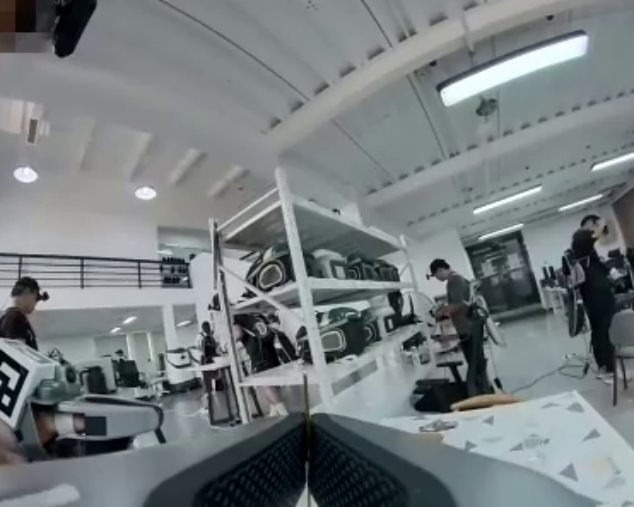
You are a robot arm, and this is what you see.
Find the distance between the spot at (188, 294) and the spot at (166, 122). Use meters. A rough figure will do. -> The 3D distance between the spot at (188, 294) and the spot at (166, 122) comes to 6.5 m.
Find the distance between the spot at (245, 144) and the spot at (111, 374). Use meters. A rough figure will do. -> The 3D distance between the spot at (245, 144) and the spot at (111, 374) comes to 2.0 m.
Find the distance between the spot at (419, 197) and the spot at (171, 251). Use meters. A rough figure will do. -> The 3D distance between the spot at (419, 197) and the spot at (171, 251) comes to 7.1 m.
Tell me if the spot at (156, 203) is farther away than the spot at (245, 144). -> Yes.
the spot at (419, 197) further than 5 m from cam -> No.
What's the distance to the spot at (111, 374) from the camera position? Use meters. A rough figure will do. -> The spot at (111, 374) has a depth from the camera of 1.5 m.
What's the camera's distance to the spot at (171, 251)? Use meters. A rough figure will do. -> In this image, the depth of the spot at (171, 251) is roughly 7.5 m.
